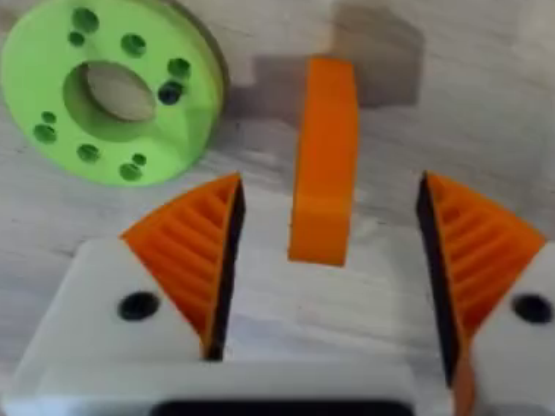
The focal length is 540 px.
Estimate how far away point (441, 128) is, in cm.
25.2
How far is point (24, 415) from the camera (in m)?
0.123
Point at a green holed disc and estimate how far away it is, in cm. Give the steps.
Location: (103, 24)
Opposite edges: (36, 6), (192, 162)
Apparent size = √((192 − 36)² + (162 − 6)²) = 221 px
Actual size ≈ 8.5 cm
Distance from the camera = focal length × actual size ÷ apparent size = 540 × 8.5 ÷ 221 = 20.8 cm
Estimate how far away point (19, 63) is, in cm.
21.3
